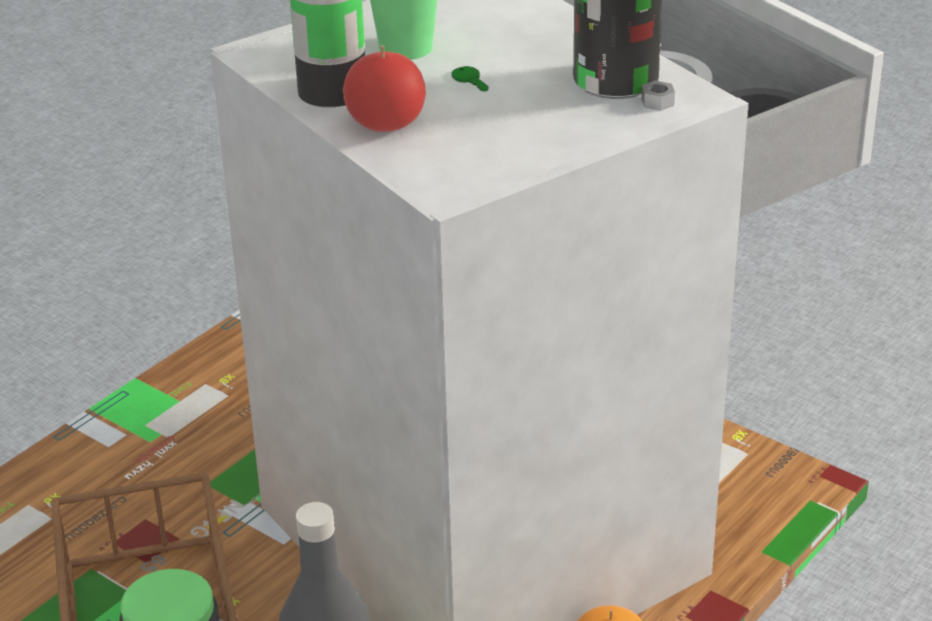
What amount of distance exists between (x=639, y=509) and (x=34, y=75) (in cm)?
328.8

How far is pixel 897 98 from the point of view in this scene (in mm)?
4426

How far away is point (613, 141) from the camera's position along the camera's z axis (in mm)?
1470

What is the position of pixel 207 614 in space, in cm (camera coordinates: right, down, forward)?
(-23.2, 27.3, 161.2)

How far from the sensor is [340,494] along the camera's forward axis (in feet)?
5.66

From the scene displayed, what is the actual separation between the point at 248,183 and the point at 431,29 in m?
0.22

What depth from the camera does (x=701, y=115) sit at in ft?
4.92

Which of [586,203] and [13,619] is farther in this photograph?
[13,619]

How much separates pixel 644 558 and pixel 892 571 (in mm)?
1437

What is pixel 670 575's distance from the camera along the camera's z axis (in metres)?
1.78

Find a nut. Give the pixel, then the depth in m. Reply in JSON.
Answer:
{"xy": [657, 95], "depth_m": 1.504}

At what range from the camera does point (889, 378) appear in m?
3.50

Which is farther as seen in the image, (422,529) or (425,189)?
(422,529)

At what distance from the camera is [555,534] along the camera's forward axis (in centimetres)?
164.1

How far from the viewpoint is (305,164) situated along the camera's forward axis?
1.53m

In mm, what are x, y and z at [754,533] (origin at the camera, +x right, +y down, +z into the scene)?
(301, 232, 1874)

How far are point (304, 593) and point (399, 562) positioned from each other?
0.617 feet

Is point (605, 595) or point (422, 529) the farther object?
point (605, 595)
